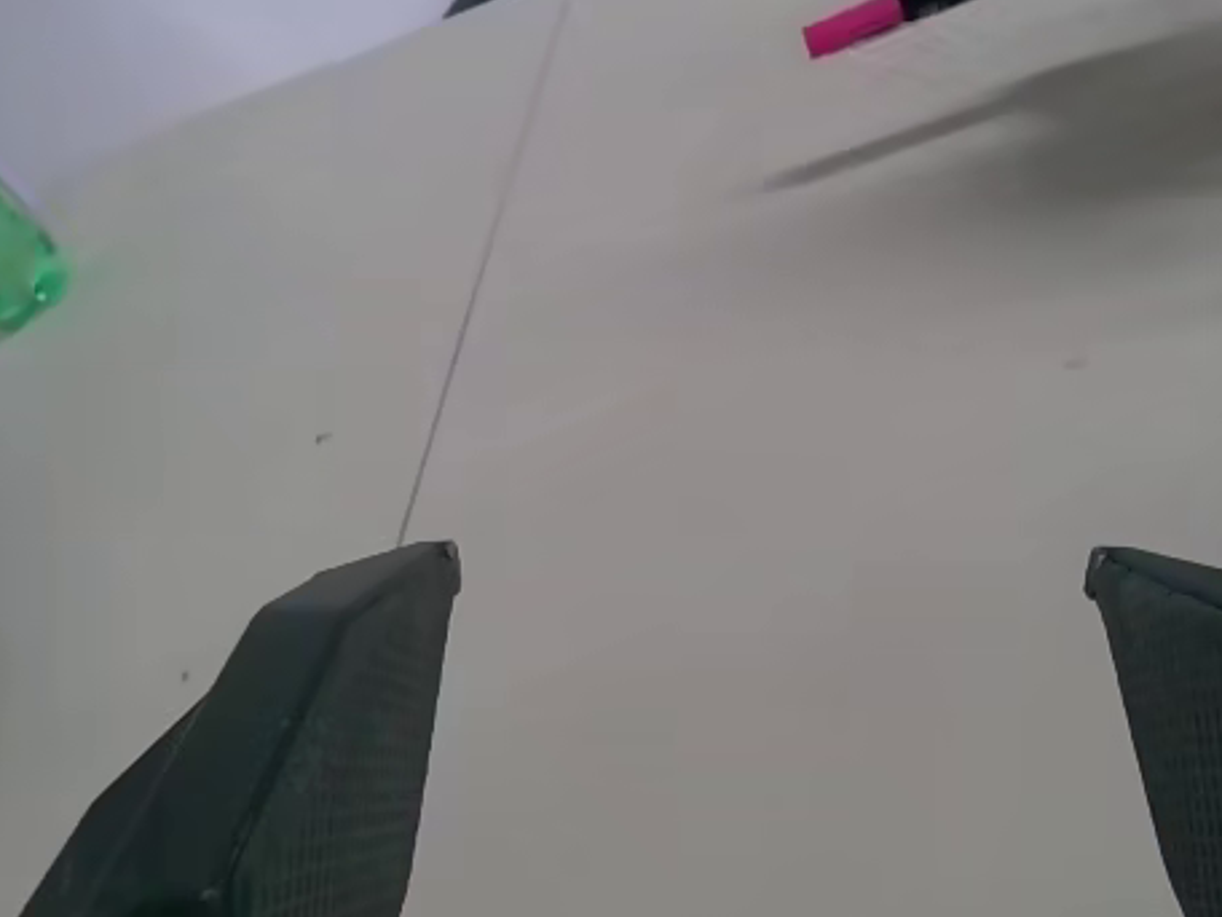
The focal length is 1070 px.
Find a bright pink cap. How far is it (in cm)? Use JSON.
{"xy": [842, 30], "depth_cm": 35.5}
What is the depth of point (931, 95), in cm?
37.3
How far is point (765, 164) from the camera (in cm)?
38.7
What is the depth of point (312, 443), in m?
0.391
